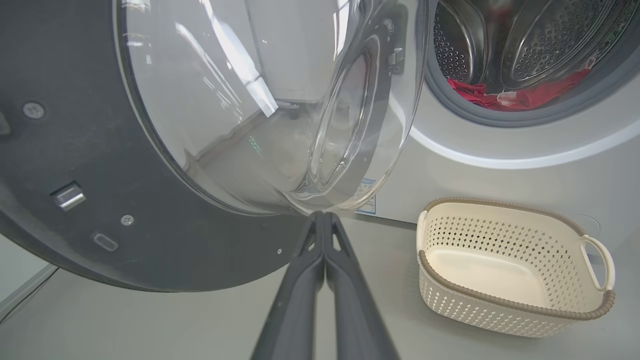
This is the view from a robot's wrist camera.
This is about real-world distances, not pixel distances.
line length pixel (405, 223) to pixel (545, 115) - 36.6 cm
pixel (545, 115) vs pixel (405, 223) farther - Pixel (405, 223)
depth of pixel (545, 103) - 38.2 cm
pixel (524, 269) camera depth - 50.7 cm
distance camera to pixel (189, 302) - 52.8 cm
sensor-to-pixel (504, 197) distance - 47.6 cm
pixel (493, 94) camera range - 41.7 cm
